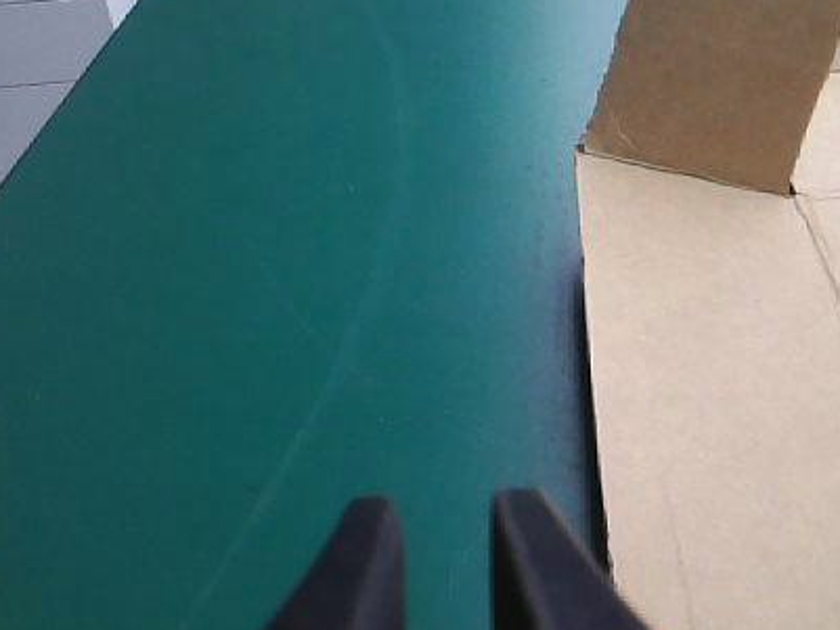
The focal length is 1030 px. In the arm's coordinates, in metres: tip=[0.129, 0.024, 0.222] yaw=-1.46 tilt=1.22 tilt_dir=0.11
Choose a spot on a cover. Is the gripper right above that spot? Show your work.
Cover: pixel (723, 68)
Where the gripper would land: below the image
Error right in the image ≈ 0.119 m
Error up in the image ≈ 0.306 m
Image right, in the arm's axes = (cos(yaw), sin(yaw)) = (cos(-1.46), sin(-1.46)) = (0.111, -0.994)
Image up, in the arm's axes = (-sin(yaw), cos(yaw)) = (0.994, 0.111)
Move = error right × image right + error up × image up = 0.119 × (0.111, -0.994) + 0.306 × (0.994, 0.111) = (0.317, -0.084) m
New position = tip + move = (0.129, 0.024) + (0.317, -0.084) = (0.446, -0.060) m
Length of the move = √(0.317² + (-0.084)²) = 0.328 m
Lined up (within 0.02 m)? 0.328 ≥ 0.02, so no
